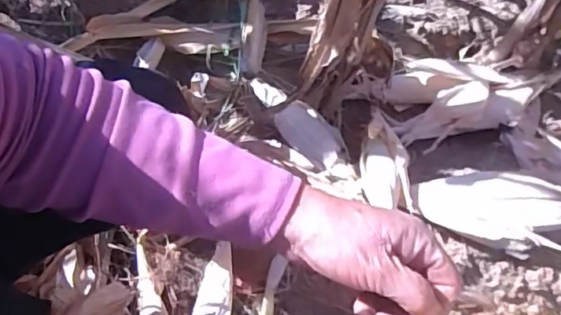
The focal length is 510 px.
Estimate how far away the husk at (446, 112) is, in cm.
89.6
